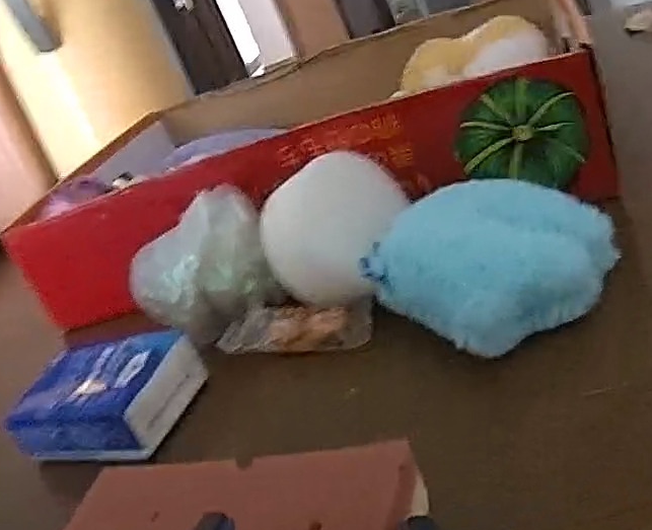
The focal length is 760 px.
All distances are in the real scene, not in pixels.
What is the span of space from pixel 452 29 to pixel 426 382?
0.342 metres

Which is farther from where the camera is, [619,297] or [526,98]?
[526,98]

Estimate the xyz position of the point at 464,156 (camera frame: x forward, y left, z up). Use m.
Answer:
(0.328, -0.061, 0.048)

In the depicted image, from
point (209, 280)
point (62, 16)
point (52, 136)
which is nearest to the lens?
point (209, 280)

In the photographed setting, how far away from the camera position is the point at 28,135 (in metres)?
0.692

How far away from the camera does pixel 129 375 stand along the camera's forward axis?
0.940 feet

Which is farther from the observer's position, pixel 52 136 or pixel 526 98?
pixel 52 136

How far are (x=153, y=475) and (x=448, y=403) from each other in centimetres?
9.9

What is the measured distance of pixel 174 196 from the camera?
36.7cm

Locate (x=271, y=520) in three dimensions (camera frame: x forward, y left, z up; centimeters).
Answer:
(16.0, 1.2, -5.6)

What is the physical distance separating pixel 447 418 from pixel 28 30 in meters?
0.499

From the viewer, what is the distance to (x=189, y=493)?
18.0 cm

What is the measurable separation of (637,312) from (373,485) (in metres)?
0.133

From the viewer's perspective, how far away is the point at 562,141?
12.41 inches

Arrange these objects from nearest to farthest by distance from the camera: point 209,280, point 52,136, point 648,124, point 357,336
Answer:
point 357,336 → point 209,280 → point 648,124 → point 52,136

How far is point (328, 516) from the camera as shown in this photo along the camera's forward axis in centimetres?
15.5

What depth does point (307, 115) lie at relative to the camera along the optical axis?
57.0 centimetres

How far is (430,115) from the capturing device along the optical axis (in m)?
0.322

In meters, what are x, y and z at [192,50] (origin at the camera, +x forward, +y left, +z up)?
(4.366, 0.791, 1.300)

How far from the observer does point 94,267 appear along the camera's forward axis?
402 mm

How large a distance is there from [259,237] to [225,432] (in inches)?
3.44

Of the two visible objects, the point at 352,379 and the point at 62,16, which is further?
the point at 62,16

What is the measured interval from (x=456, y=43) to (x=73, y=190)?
0.263 metres
